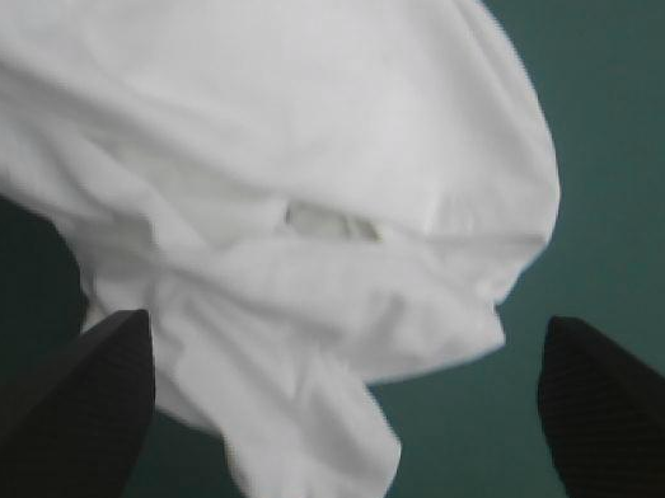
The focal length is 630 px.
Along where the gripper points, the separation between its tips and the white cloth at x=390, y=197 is 17.0 cm.
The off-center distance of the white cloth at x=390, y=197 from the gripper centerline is 2.2 cm right.
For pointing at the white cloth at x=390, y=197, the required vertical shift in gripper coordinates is down.
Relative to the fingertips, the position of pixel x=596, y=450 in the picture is lower.
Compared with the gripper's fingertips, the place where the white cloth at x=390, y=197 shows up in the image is higher.
